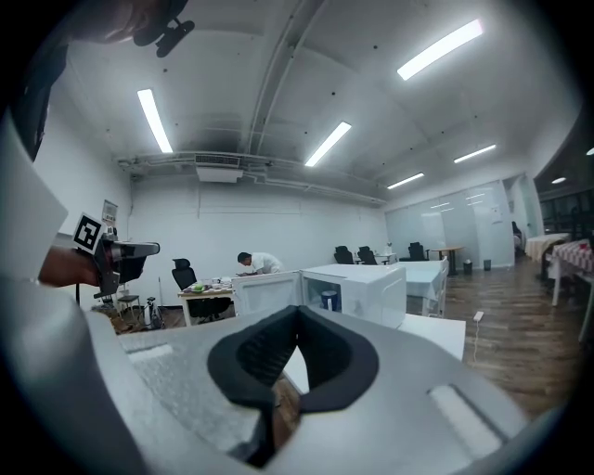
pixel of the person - <255, 262>
